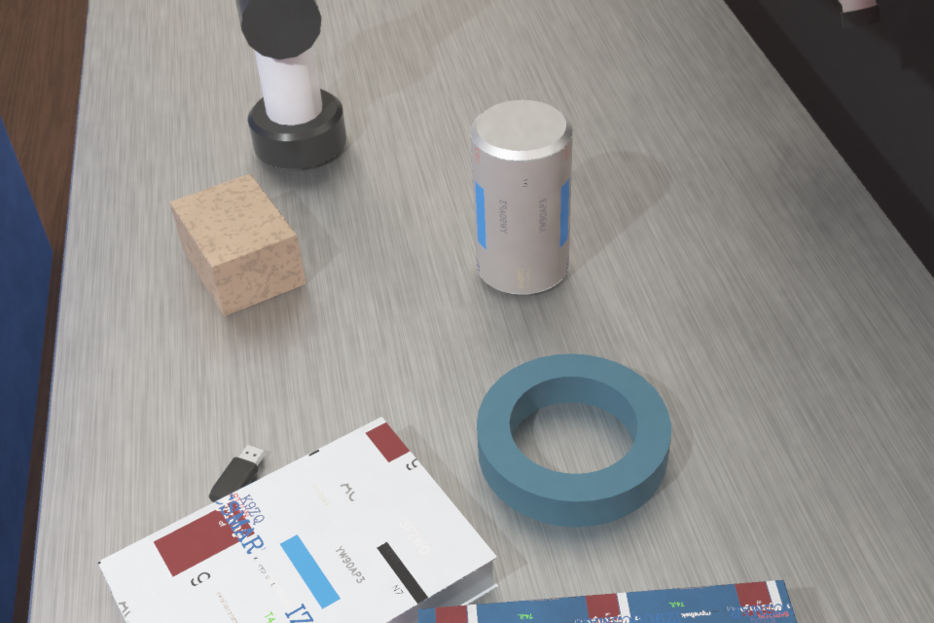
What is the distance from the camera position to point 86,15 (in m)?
2.422

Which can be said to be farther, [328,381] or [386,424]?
[328,381]

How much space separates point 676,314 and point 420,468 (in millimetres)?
227

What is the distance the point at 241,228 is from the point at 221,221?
0.018 m

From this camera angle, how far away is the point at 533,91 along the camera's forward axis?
3.212ft

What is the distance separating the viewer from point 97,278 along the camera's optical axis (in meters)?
0.822

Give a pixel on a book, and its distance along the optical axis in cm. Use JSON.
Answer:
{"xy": [311, 546], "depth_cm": 61.1}

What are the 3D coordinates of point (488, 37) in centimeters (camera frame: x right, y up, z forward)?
(2.0, 25.4, 104.8)

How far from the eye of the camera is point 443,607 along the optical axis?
57.4 centimetres

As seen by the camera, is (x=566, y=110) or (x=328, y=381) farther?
(x=566, y=110)

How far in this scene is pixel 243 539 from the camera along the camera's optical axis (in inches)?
24.25

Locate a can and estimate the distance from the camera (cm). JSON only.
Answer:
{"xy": [521, 195], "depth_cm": 72.6}

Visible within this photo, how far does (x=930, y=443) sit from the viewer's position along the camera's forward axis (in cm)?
68.1

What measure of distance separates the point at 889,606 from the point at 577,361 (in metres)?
0.227

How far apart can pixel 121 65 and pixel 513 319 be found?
1.626 ft

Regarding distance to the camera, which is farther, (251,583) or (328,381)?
(328,381)

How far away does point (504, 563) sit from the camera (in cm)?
63.2

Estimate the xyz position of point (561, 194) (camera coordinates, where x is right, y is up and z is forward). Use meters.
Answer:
(0.062, 0.077, 0.741)

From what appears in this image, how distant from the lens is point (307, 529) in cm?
61.9
